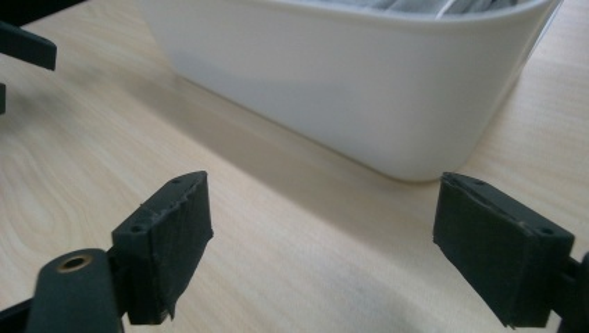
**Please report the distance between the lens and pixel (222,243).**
16.3cm

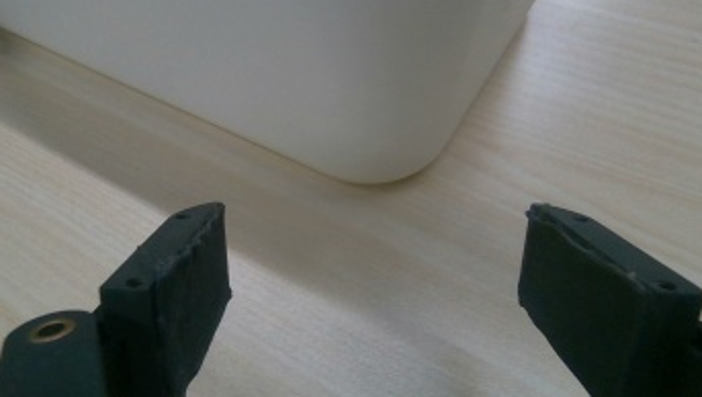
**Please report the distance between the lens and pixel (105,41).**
17.5cm

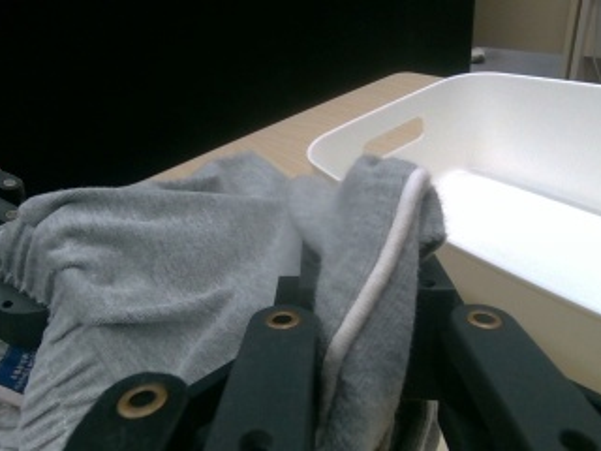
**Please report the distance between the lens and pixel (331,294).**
8.2cm

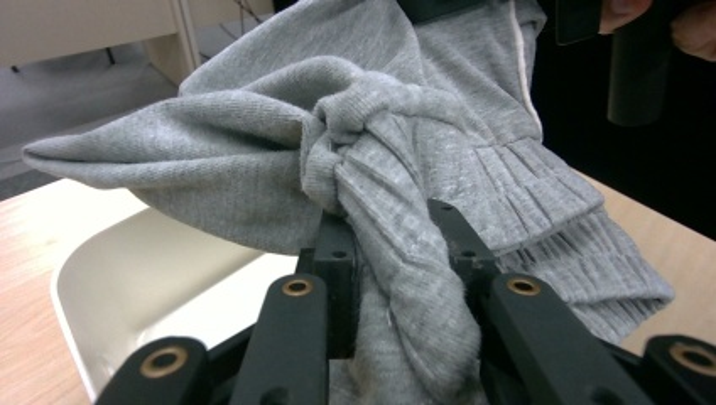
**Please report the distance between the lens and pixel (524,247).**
11.6cm

